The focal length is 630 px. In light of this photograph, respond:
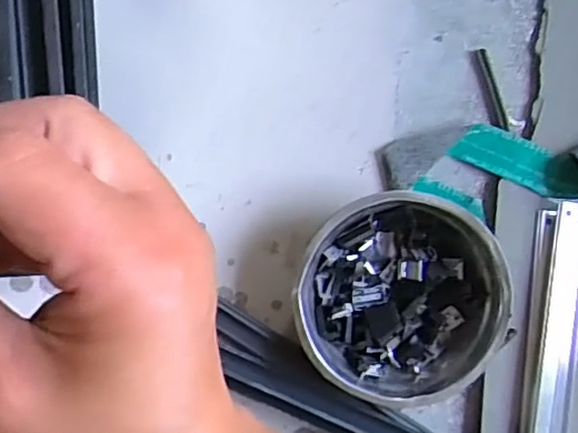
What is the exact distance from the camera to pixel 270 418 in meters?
0.577

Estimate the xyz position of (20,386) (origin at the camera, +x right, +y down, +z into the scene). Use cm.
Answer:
(-6.5, 4.1, 15.6)

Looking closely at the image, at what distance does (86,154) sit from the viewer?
168 mm

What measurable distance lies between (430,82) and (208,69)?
0.208m

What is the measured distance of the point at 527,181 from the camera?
22.95 inches

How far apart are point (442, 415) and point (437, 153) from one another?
248 mm

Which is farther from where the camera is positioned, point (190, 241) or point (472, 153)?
point (472, 153)

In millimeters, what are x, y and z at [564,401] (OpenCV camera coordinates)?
(254, 171, 573)

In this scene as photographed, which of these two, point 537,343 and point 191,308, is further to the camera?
point 537,343

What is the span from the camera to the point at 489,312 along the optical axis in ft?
1.799

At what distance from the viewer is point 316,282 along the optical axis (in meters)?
0.560

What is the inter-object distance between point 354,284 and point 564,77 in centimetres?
28.6

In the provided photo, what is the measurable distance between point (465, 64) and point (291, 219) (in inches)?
8.63

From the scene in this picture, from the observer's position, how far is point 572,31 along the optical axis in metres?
0.599

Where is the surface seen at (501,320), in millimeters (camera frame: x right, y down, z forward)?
(184, 90, 537)

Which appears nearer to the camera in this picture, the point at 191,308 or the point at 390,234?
the point at 191,308

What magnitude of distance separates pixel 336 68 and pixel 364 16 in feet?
0.177

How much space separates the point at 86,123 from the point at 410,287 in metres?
0.440

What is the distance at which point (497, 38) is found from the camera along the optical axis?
0.589 m

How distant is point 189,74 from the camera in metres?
0.567

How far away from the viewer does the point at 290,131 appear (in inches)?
22.98
